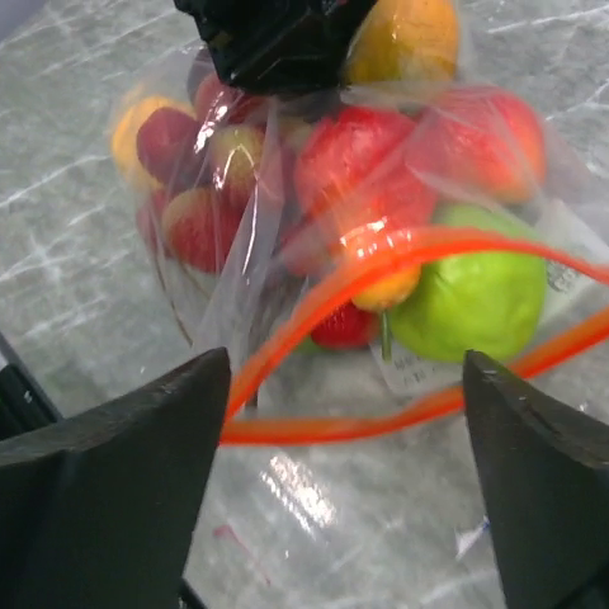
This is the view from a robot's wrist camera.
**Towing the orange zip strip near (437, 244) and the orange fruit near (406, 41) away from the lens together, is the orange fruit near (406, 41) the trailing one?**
no

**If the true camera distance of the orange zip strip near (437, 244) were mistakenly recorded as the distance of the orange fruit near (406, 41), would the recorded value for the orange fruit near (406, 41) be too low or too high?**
too low

